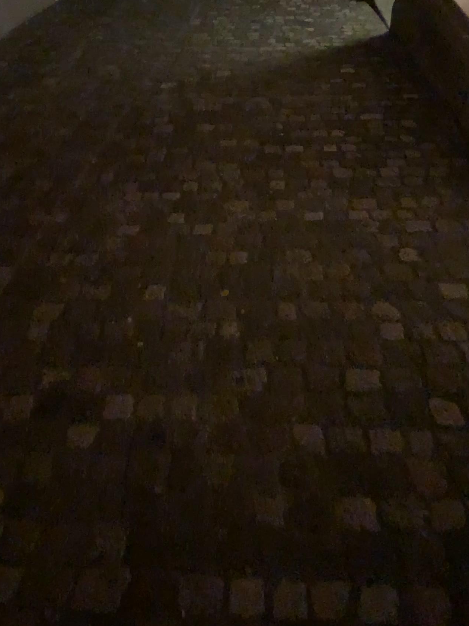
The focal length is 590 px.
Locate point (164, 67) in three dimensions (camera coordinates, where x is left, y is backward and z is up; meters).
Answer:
(0.49, -4.10, 1.72)

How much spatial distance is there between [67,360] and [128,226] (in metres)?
0.79

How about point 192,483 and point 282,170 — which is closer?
point 192,483

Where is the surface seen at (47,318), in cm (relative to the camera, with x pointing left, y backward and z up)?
(62, -197, -2)

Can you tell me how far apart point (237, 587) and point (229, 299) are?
3.17 feet

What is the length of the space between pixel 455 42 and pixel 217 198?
5.14 feet

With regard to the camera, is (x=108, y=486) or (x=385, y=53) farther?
(x=385, y=53)

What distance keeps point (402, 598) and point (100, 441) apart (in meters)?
0.80

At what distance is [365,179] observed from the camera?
2.61 metres

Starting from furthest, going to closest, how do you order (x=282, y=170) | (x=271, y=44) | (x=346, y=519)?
(x=271, y=44), (x=282, y=170), (x=346, y=519)

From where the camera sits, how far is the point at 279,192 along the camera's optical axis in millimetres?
2555

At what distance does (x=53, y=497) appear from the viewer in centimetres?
143

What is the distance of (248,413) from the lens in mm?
1598

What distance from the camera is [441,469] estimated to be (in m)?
1.42

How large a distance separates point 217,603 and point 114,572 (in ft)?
0.75

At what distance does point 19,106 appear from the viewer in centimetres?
353

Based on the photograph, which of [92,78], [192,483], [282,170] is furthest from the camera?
[92,78]

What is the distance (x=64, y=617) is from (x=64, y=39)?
15.6ft

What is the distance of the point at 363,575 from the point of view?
4.03ft

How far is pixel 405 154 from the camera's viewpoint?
2.80 m

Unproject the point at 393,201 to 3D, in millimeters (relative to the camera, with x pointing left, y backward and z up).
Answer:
(-657, -2435, 459)

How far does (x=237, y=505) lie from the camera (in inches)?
54.3
